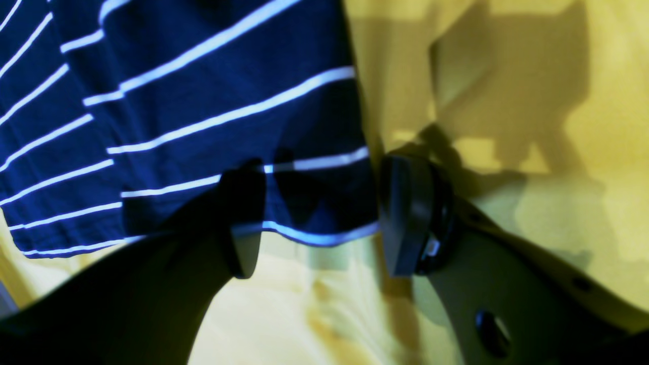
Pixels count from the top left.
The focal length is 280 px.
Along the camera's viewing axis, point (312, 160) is 120 millimetres out.
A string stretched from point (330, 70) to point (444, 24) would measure 40 millimetres.
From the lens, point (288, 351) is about 201 millimetres away.
